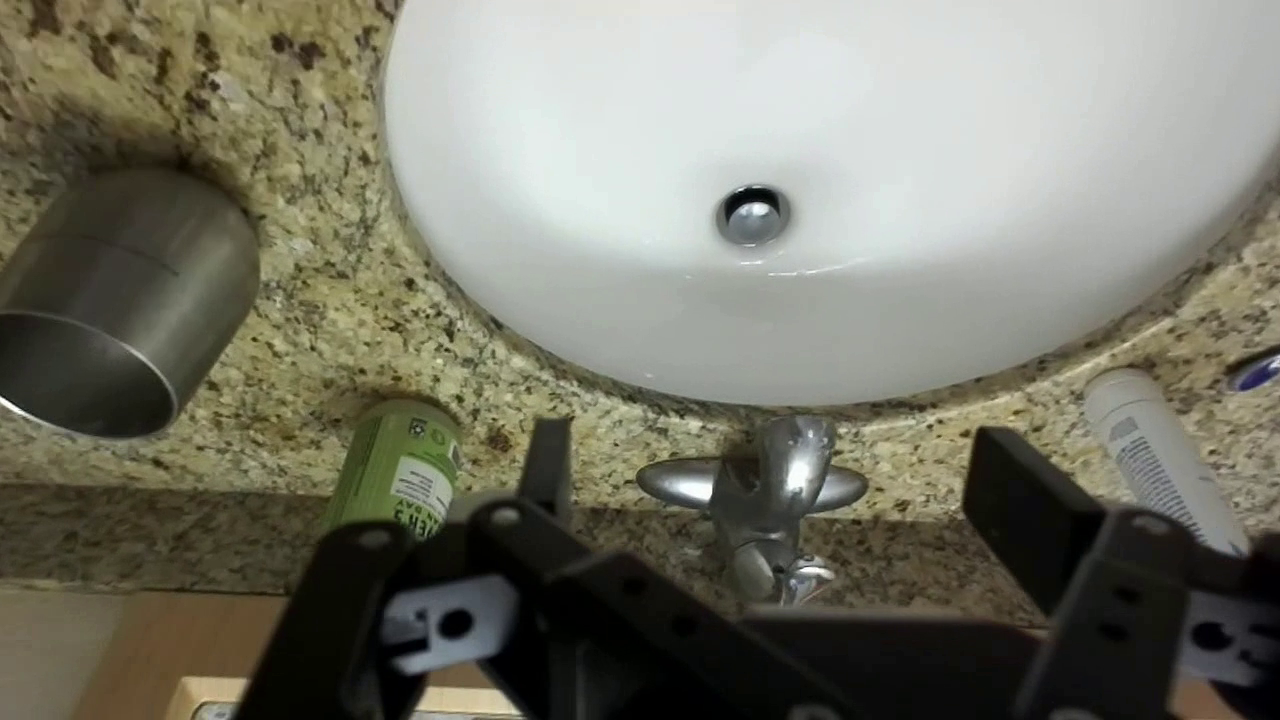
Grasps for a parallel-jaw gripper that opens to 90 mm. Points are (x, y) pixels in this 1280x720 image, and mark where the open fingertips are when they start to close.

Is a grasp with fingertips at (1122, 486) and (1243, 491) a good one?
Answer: Yes

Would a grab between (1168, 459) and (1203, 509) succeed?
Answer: Yes

